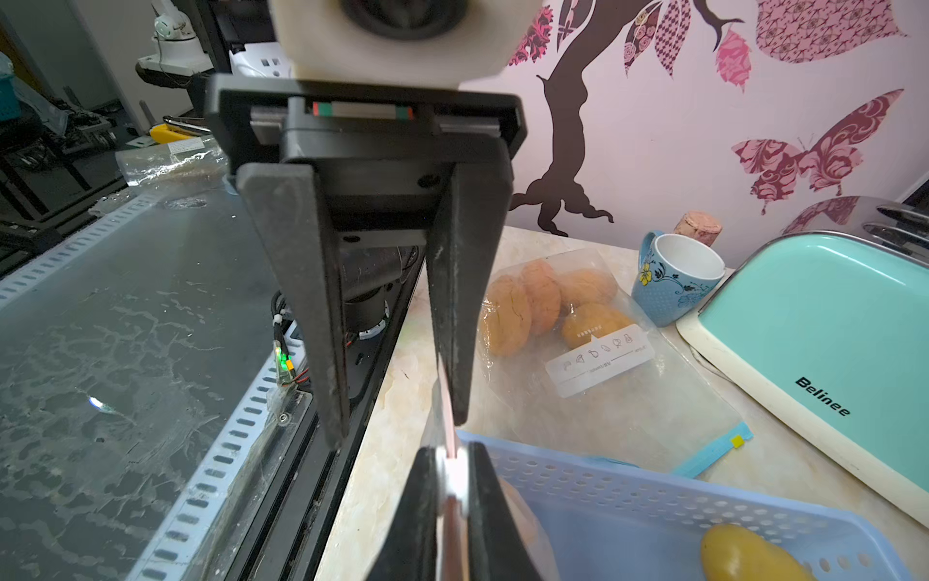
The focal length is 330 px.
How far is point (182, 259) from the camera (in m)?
0.465
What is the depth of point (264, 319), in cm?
40.6
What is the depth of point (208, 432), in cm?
31.3
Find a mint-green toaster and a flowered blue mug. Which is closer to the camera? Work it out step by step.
Mint-green toaster: at (830, 328), depth ≈ 31.3 cm
Flowered blue mug: at (673, 277), depth ≈ 38.7 cm
Depths: 31.3 < 38.7
Closer to the camera: mint-green toaster
